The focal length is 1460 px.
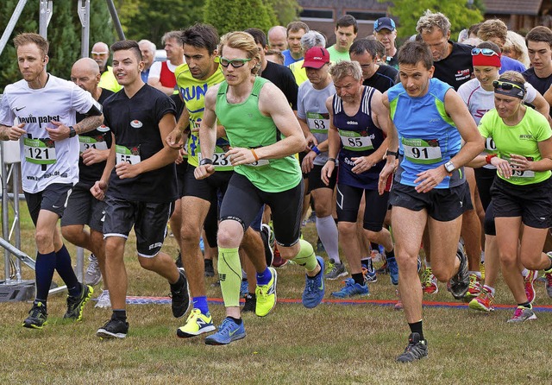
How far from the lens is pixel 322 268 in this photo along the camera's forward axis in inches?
456

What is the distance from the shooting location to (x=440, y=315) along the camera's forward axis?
1144cm

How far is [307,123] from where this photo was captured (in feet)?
46.5

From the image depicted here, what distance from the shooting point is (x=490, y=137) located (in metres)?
11.3

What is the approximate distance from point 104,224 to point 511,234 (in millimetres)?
3036

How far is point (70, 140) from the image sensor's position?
11.5m

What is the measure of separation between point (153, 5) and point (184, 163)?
46.3 m

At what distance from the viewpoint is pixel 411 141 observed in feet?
31.7

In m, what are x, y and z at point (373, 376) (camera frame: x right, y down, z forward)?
(0.58, 1.08, 8.62)

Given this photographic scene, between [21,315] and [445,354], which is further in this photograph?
[21,315]

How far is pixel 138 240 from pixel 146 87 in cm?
112

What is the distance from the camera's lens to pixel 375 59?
13.3 m

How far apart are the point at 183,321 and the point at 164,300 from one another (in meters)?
1.31

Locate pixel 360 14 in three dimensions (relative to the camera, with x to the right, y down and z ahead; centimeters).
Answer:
(447, -936, 7689)

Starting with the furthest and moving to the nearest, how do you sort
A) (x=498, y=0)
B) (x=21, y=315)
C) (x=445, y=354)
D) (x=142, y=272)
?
(x=498, y=0) → (x=142, y=272) → (x=21, y=315) → (x=445, y=354)

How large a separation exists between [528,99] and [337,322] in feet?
7.36

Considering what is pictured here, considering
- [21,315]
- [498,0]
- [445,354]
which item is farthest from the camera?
[498,0]

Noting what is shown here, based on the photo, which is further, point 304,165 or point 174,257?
point 174,257

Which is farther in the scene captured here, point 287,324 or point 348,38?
point 348,38

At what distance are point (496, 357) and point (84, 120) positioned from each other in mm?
3965

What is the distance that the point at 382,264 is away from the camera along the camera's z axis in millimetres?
15527

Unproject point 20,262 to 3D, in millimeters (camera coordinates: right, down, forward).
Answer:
(-2289, 629, 13093)

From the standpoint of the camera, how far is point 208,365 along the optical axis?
9.11 m
